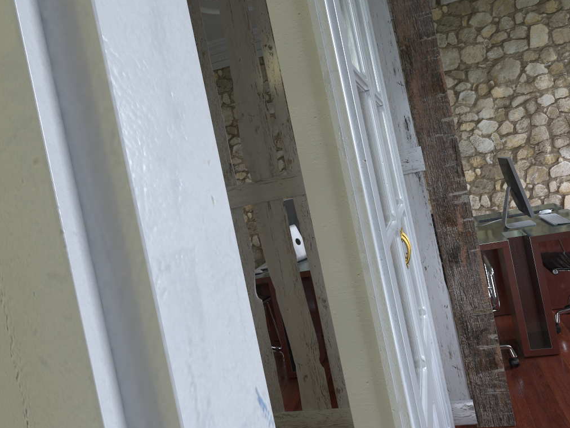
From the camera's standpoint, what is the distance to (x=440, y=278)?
245cm

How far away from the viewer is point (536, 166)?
4.87 meters

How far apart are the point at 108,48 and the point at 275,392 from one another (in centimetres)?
276

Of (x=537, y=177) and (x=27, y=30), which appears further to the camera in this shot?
(x=537, y=177)

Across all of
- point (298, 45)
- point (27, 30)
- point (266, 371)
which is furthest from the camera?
point (266, 371)

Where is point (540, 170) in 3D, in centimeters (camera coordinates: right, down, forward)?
(250, -42, 486)

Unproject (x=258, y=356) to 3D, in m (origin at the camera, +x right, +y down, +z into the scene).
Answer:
(-0.02, 0.08, 0.29)

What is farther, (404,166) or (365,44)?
(404,166)

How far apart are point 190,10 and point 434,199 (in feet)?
5.32

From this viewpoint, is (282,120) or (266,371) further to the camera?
(266,371)

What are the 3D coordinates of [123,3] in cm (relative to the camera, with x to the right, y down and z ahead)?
(-7, -9, 22)

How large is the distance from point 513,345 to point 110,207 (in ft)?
11.9

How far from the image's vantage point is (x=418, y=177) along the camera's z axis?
2.42 metres

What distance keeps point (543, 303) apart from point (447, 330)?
97cm

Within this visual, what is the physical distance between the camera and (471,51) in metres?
4.90

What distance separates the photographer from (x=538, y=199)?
16.1 ft

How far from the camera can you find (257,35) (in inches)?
210

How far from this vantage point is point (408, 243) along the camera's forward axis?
1.61 meters

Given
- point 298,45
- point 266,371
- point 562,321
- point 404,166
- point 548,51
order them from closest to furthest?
point 298,45
point 404,166
point 266,371
point 562,321
point 548,51

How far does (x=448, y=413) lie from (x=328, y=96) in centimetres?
169

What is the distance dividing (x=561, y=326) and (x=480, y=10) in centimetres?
308

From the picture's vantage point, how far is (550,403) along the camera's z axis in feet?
8.42

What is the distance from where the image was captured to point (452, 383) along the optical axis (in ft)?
8.20
